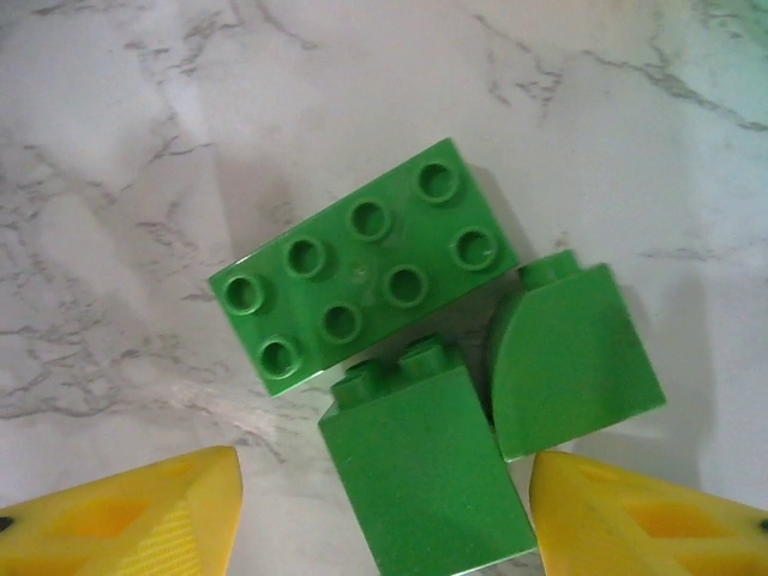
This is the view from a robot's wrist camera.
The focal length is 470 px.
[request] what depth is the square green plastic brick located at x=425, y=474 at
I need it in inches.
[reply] 3.6
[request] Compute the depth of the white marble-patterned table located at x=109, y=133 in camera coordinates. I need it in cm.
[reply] 12.9
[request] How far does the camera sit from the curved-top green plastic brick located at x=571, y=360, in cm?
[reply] 8.7
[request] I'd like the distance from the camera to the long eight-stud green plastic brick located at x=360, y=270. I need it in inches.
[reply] 4.0
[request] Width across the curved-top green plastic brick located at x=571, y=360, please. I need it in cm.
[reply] 2.7
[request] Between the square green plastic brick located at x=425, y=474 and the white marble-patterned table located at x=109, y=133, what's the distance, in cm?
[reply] 12.1
